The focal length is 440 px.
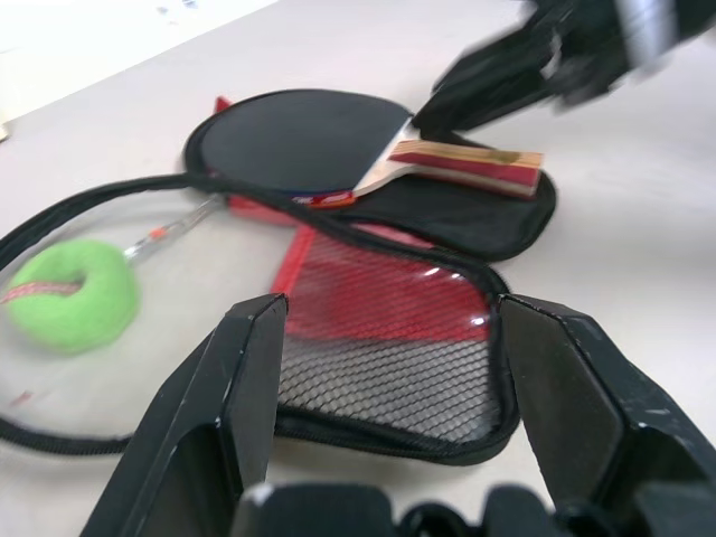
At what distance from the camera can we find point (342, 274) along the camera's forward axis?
22.3 cm

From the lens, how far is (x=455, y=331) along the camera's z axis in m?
0.20

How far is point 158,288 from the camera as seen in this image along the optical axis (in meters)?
0.22

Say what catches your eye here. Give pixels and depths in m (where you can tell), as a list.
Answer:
- open case [470, 218]: 0.249 m
- paddle [335, 144]

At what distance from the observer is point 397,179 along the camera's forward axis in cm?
28.6

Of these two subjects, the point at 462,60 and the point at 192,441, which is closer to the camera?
the point at 192,441

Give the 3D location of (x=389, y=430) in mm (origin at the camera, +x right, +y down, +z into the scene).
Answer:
(12, 55, 156)

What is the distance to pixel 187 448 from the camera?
60mm

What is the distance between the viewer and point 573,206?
249mm

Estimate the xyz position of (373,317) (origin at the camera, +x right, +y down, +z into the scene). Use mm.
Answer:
(8, 20, 204)

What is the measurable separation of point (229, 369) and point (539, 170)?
0.838 feet

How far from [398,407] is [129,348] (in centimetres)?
12.2

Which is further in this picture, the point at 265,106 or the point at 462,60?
the point at 265,106

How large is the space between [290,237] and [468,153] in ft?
0.41

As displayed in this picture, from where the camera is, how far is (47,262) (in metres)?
0.22

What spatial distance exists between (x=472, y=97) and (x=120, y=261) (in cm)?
22.0

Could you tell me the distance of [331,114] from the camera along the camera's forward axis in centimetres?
34.0

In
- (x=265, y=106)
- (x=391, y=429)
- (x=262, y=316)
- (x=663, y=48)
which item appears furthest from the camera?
(x=265, y=106)
